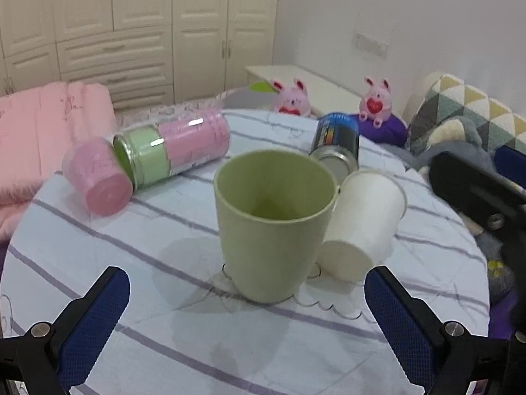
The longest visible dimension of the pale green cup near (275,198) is 11.2 centimeters.
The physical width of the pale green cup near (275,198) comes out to 6.8 centimeters.
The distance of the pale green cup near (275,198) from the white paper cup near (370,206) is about 8.4 centimeters.
